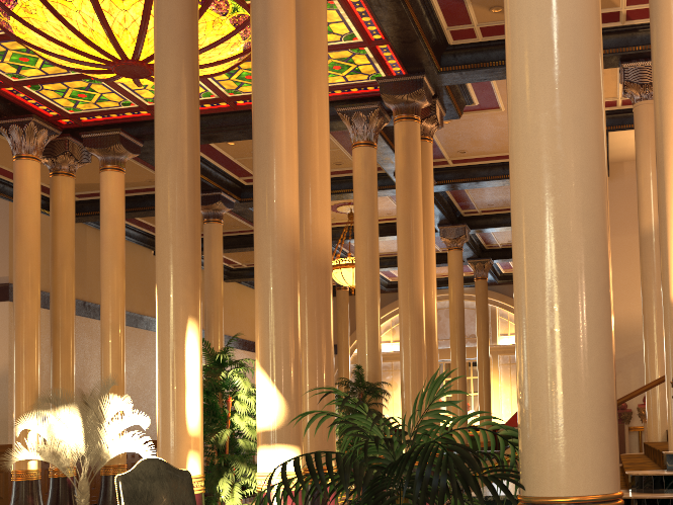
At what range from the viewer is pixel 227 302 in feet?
87.8

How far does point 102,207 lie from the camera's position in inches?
557

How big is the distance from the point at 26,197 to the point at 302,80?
6.82 m

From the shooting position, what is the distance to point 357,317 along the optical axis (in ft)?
41.5

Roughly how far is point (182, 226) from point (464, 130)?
8527 millimetres

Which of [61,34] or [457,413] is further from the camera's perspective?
[457,413]

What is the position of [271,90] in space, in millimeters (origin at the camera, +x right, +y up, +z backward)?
(-499, 1236, -7270)

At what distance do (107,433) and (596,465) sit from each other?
11.6 metres

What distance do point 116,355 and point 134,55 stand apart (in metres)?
4.74

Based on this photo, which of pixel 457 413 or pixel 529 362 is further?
pixel 457 413

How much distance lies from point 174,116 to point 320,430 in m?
2.80

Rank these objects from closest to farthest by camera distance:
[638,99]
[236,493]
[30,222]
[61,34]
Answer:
[236,493]
[61,34]
[638,99]
[30,222]

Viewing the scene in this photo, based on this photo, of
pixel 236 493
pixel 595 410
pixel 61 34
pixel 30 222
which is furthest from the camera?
pixel 30 222

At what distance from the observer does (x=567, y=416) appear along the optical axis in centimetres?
282

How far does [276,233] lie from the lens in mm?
7035

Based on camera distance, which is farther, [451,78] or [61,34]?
[451,78]

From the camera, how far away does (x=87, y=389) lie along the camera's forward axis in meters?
19.6

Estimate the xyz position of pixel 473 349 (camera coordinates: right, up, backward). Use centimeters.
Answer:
(442, -311, -2817)

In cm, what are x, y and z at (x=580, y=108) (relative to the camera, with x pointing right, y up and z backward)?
(83, 50, -304)

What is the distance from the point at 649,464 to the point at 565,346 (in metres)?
5.60

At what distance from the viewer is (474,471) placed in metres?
3.15

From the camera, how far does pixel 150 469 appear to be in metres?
5.45

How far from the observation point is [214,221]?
1742 cm
